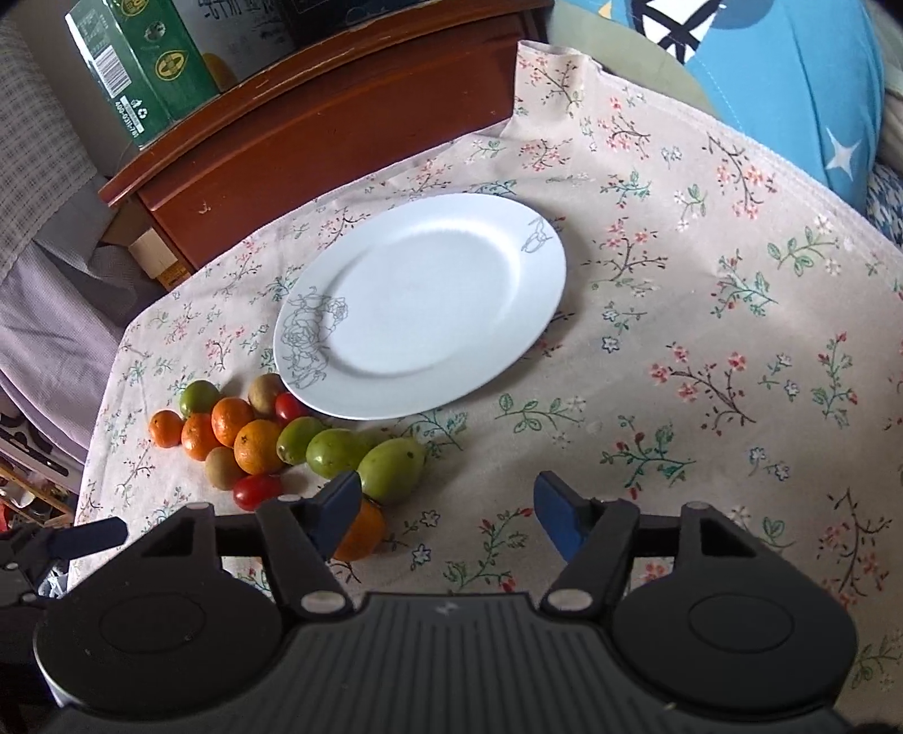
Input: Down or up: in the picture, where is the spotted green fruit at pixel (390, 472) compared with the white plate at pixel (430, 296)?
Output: down
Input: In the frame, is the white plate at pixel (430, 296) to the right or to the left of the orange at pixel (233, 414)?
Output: right
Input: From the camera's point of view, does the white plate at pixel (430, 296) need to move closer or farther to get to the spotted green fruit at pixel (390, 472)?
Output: closer
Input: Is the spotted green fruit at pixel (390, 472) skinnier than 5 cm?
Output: yes
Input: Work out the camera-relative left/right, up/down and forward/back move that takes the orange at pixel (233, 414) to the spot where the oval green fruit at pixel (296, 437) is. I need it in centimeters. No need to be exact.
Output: right by 5 cm; down by 1 cm; back by 2 cm
